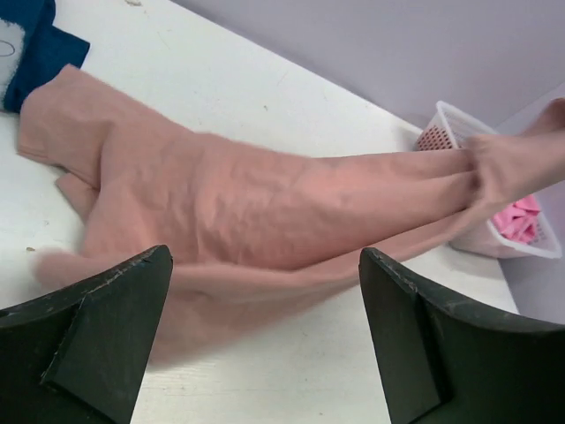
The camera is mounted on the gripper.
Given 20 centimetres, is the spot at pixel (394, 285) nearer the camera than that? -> yes
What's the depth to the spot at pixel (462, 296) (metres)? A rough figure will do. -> around 0.09 metres
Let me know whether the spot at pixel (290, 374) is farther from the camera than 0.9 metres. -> no
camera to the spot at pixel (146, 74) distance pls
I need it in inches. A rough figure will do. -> around 19 inches
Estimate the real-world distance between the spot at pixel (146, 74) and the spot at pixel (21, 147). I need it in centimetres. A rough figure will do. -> around 20 centimetres
